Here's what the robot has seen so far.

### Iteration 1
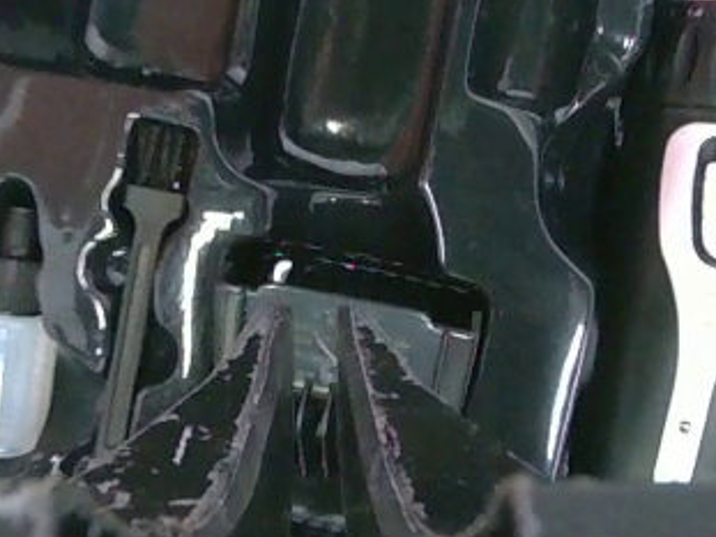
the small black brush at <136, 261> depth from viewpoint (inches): 7.2
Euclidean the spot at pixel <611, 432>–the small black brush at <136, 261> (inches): 3.9
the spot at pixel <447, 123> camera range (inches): 6.7
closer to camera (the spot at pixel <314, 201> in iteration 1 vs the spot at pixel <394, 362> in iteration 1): spot at pixel <394, 362> in iteration 1
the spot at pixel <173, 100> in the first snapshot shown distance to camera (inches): 7.0

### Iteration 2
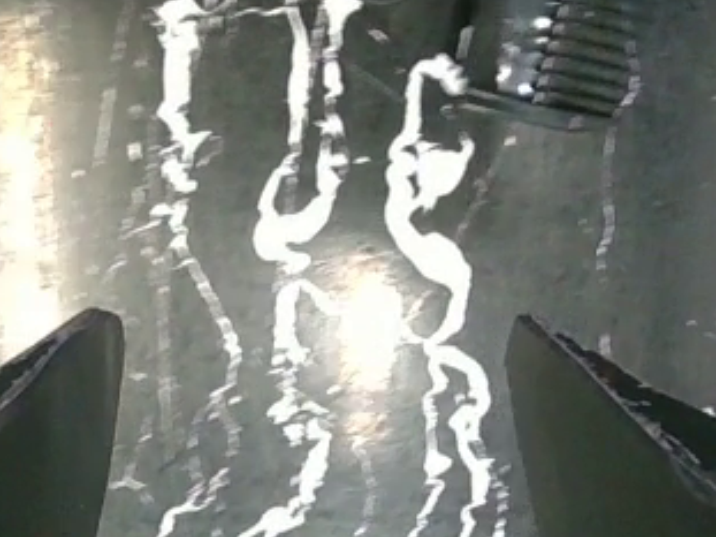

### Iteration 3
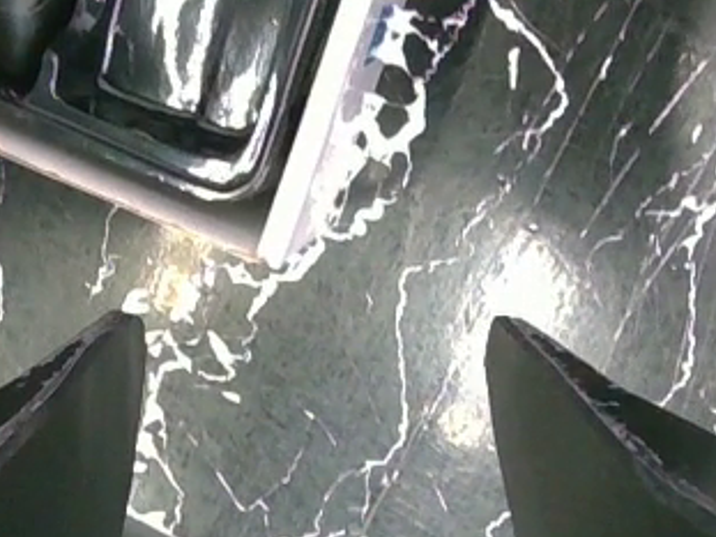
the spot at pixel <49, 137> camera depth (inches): 8.9

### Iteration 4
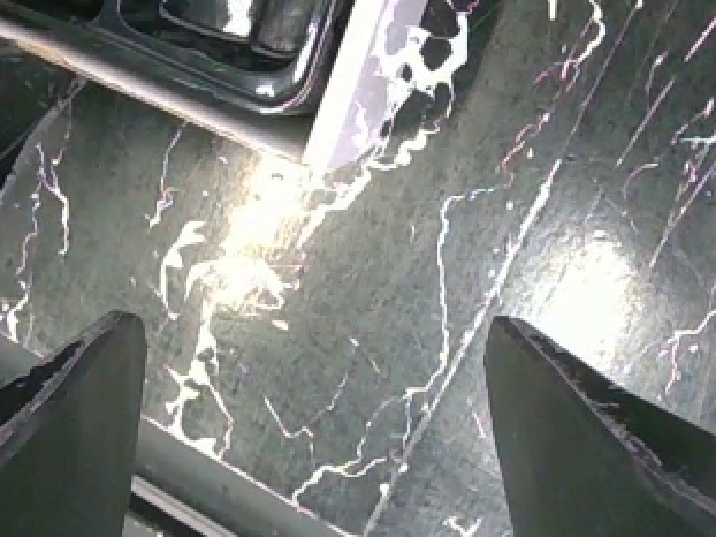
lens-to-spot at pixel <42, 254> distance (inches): 13.4

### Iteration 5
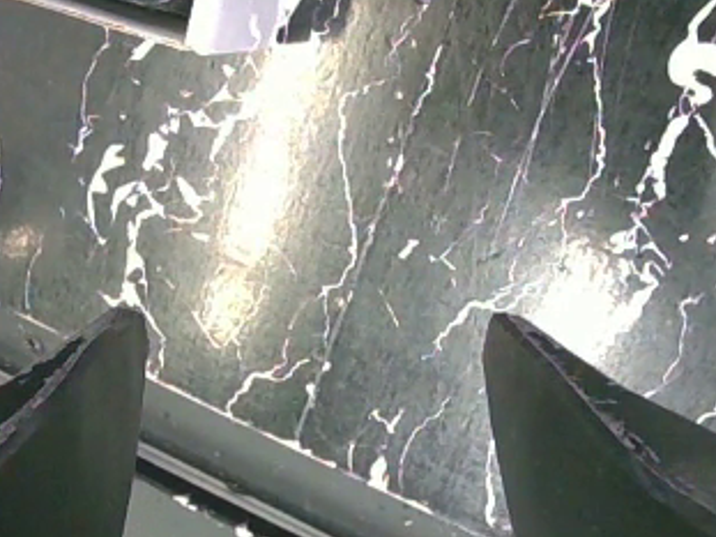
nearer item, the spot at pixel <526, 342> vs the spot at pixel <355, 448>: spot at pixel <526, 342>
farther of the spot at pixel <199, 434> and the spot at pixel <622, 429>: spot at pixel <199, 434>
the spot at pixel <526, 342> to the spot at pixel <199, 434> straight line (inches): 9.9
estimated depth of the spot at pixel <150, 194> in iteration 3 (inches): 8.8
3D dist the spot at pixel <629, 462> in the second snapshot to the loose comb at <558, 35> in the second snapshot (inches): 7.2
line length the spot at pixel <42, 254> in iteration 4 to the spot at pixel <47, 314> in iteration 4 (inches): 1.0
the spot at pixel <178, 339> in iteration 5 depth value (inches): 13.6
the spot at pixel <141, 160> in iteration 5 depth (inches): 12.9
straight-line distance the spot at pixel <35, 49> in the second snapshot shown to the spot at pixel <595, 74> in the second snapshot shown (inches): 6.3
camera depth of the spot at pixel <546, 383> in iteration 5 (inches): 4.4
